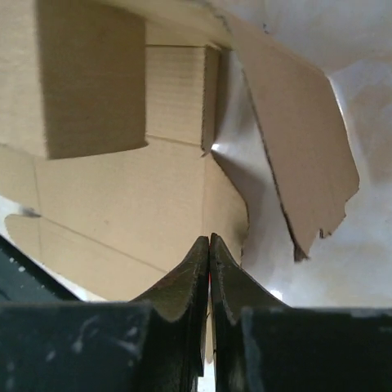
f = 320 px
Query: Determine whether the panel at (x=88, y=74) is located at a distance greater than 20 cm from the camera. Yes or no?
Result: No
Query: Point (x=143, y=234) from the panel at (x=88, y=74), distance? Use centimetres.
Result: It's about 13.0 cm.
Query: In this picture, how far from the camera is the sheet at (x=113, y=196)? Use centimetres.
Result: Close to 22.6 cm.
